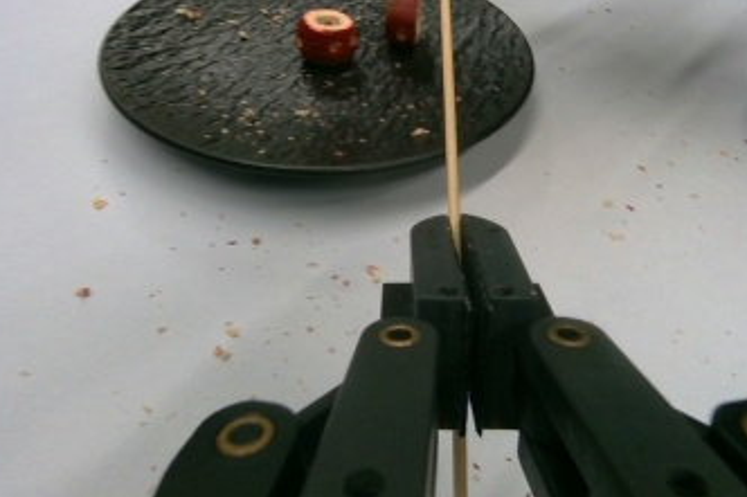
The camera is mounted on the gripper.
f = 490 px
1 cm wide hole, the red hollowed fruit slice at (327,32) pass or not no
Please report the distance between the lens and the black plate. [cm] 22.8 cm
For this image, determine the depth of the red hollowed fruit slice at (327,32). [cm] 23.7 cm
